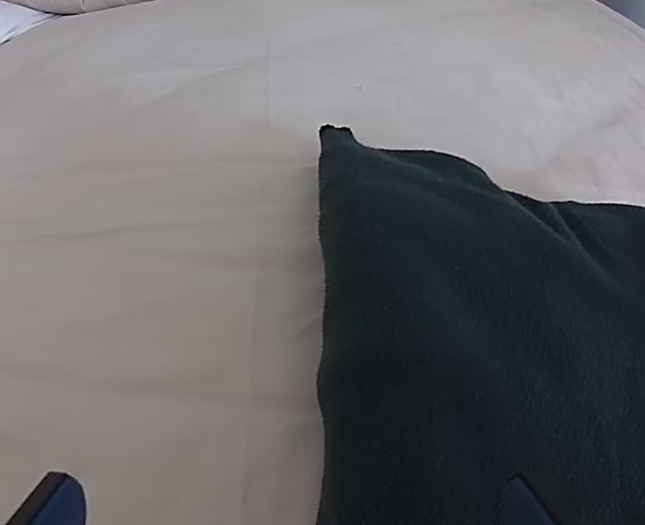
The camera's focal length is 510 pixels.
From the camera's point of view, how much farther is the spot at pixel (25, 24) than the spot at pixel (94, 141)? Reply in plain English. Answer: Something like 49.3 cm.
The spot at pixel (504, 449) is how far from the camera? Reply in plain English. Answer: Roughly 20.5 cm.
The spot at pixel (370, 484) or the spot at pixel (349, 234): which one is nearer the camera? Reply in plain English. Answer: The spot at pixel (370, 484) is nearer the lens.
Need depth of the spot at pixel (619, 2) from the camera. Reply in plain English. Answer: Roughly 182.9 cm.
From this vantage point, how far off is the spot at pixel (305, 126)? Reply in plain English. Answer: Depth: 46.6 cm.
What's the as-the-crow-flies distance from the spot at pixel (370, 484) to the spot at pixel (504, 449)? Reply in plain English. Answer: It's about 6.4 cm.
